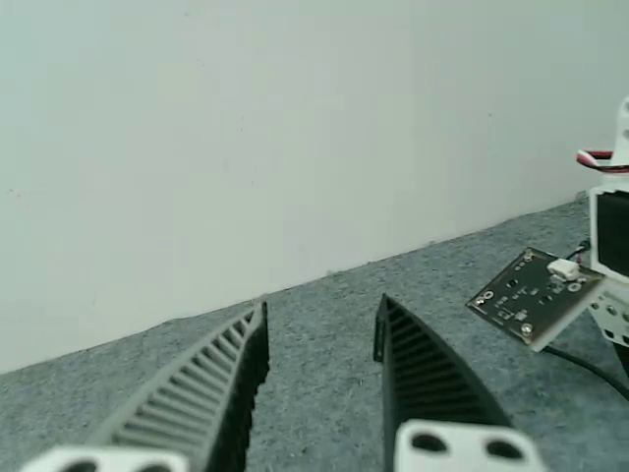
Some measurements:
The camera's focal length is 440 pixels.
The spot at (112, 31) and the spot at (279, 134): how much farther off is the second one? Roughly is fine. Answer: 62 mm
The spot at (550, 383) and the spot at (134, 19): how much farther off is the second one? Roughly is fine. Answer: 88 mm
The spot at (552, 293) and the spot at (52, 142): how much farther off is the second one? Roughly is fine. Answer: 178 mm
please estimate depth for the spot at (54, 409)
Roughly is fine. Answer: 405 mm
how far between the spot at (552, 293) and the spot at (54, 409)
Roughly is fine. Answer: 420 mm
